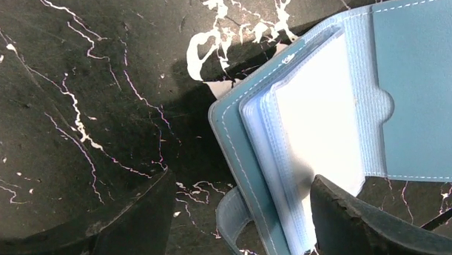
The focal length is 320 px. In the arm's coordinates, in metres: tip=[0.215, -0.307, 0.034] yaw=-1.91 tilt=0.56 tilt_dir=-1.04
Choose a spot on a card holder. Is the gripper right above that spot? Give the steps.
Card holder: pixel (432, 41)
Spot straight below the gripper: (239, 178)
Error right in the image ≈ 0.088 m
Error up in the image ≈ 0.059 m
Image right, in the arm's axes = (cos(yaw), sin(yaw)) = (cos(-1.91), sin(-1.91)) = (-0.333, -0.943)
Image up, in the arm's axes = (-sin(yaw), cos(yaw)) = (0.943, -0.333)
Move = error right · image right + error up · image up = 0.088 · (-0.333, -0.943) + 0.059 · (0.943, -0.333) = (0.026, -0.103) m
New position = tip + move = (0.215, -0.307) + (0.026, -0.103) = (0.241, -0.410) m
Length of the move = √(0.026² + (-0.103)²) = 0.106 m
Lined up (within 0.02 m)? 0.106 ≥ 0.02, so no
